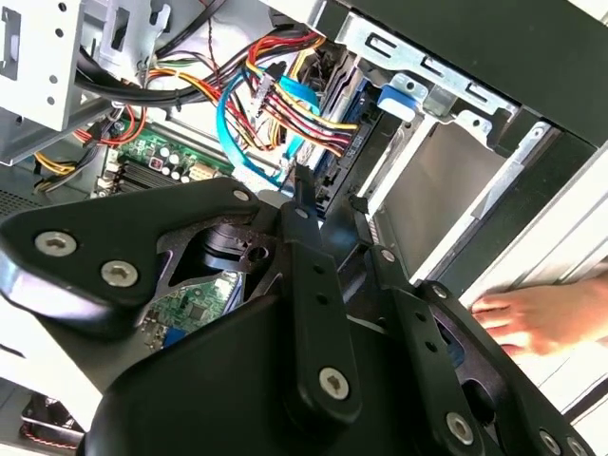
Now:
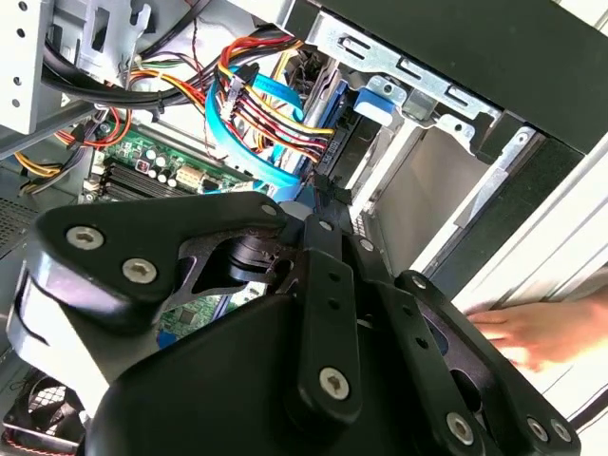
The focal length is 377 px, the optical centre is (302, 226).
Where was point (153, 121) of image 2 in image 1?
[166, 119]
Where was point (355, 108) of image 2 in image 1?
[379, 104]
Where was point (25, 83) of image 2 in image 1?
[60, 81]
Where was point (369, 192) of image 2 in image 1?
[387, 187]
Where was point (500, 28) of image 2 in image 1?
[520, 27]
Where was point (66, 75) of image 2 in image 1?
[90, 73]
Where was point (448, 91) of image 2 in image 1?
[469, 88]
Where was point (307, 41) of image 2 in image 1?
[336, 40]
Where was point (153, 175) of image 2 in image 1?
[166, 172]
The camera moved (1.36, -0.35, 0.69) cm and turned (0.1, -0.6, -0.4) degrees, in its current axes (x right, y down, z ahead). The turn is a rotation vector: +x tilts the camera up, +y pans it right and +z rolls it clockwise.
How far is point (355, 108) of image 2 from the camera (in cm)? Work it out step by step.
Match in image 1: (379, 104)
Lens distortion: small
Without the rotation = (379, 104) rotated by (-0.1, 0.6, 0.4) degrees = (384, 105)
Parallax in x = 384 - 355 = 29 px
Pixels from centre = 384 - 302 = 82 px
Depth = (focal length * move right - pixels from centre * move ahead) / parallax = (377 * 1.36 - 82 * 0.69) / 29 = (512.72 - 56.58) / 29 = 456.14 / 29 = 15.7 cm
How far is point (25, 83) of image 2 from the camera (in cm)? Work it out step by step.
Match in image 1: (60, 81)
Lens distortion: small
Without the rotation = (60, 81) rotated by (-0.1, 0.6, 0.4) degrees = (67, 81)
Parallax in x = 67 - 25 = 42 px
Pixels from centre = 67 - 302 = -235 px
Depth = (focal length * move right - pixels from centre * move ahead) / parallax = (377 * 1.36 - (-235) * 0.69) / 42 = (512.72 - (-162.15)) / 42 = 674.87 / 42 = 16.1 cm
